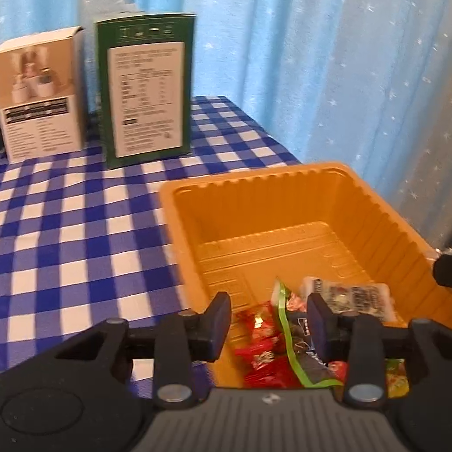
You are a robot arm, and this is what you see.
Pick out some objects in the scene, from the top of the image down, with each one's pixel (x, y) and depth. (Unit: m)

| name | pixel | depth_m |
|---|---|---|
| green box | [144, 61] | 0.346 |
| clear printed snack packet | [374, 299] | 0.277 |
| red candy wrapper | [259, 320] | 0.245 |
| red candy wrapper | [260, 352] | 0.224 |
| red candy wrapper | [278, 373] | 0.204 |

